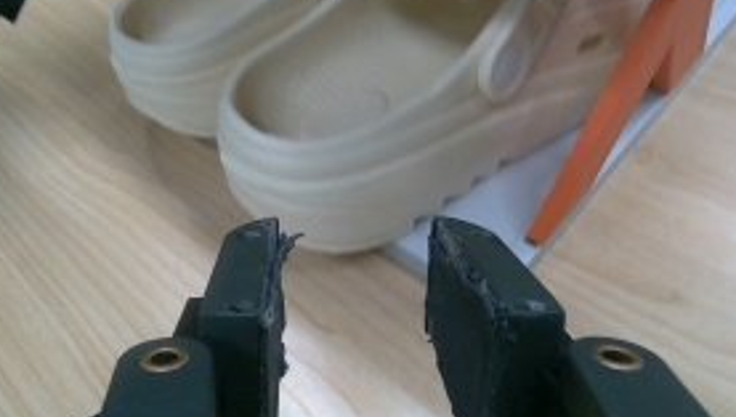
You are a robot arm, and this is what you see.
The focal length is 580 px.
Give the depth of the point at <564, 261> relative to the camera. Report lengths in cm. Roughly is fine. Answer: Depth: 24cm.
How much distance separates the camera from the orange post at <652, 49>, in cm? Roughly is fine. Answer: The camera is 20cm from the orange post at <652, 49>.
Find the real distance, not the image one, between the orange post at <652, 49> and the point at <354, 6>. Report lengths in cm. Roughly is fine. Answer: Looks like 11cm.
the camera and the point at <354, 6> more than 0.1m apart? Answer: yes
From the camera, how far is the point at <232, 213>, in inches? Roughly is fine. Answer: It's 10in away.
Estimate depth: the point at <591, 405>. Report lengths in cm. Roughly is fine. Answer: 7cm.
